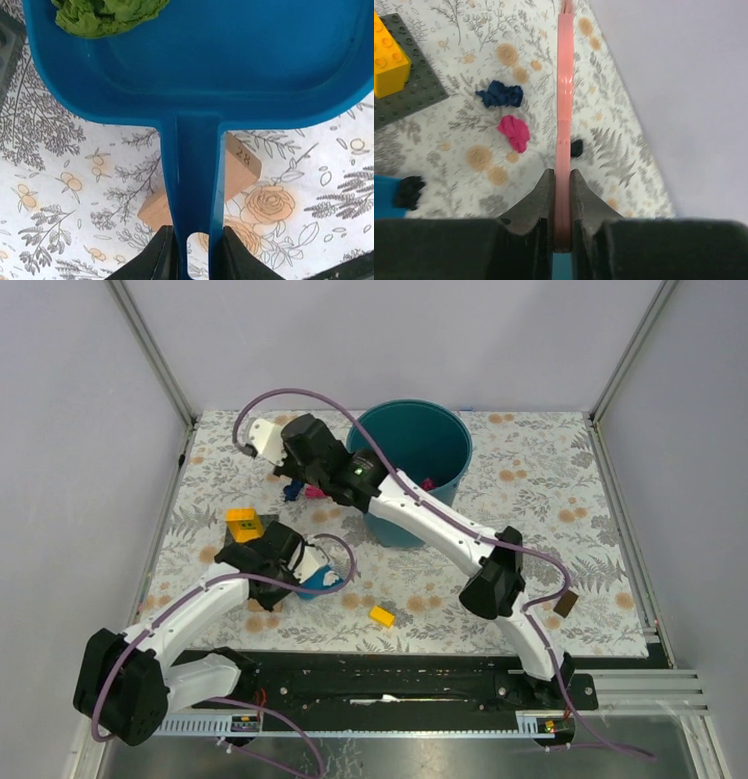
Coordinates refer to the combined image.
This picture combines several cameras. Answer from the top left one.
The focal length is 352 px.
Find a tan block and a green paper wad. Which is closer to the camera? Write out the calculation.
Tan block: at (240, 168), depth: about 16.8 cm
Green paper wad: at (110, 5), depth: about 11.1 cm
Compare the depths: 11.1 < 16.8
Closer to the camera: green paper wad
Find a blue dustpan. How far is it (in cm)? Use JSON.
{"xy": [216, 59], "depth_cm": 12.6}
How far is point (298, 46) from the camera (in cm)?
11.9
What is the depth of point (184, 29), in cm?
12.5
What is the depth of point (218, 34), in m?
0.123
